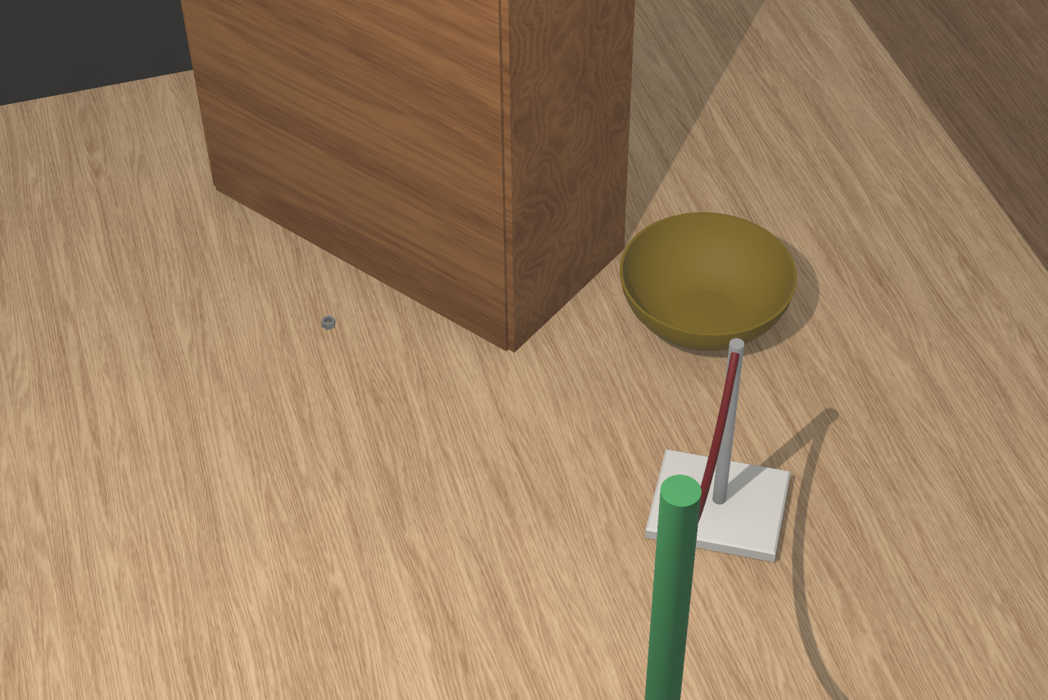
| deeper object, the bowl at pixel (707,279) vs the point at (496,13) | the bowl at pixel (707,279) |
| deeper object, the point at (753,215) vs the point at (450,62) | the point at (753,215) |
| est. distance the point at (450,62) to the bowl at pixel (707,279) | 42 centimetres |
| measured depth of the point at (462,396) | 175 centimetres |
| 3D dist the point at (616,203) to the point at (1017,508) | 50 centimetres |
